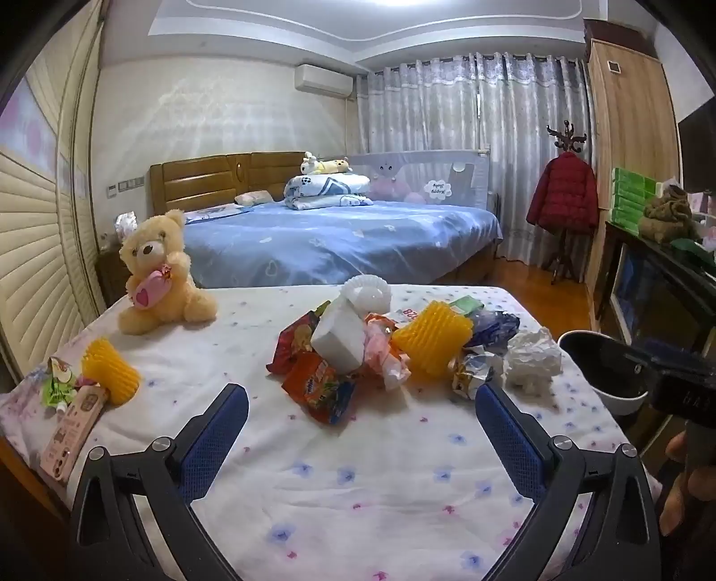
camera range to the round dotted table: Round dotted table not visible.
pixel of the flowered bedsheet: (358, 483)
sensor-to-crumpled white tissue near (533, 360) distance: 266mm.
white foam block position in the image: (338, 342)
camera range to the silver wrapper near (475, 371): 271mm.
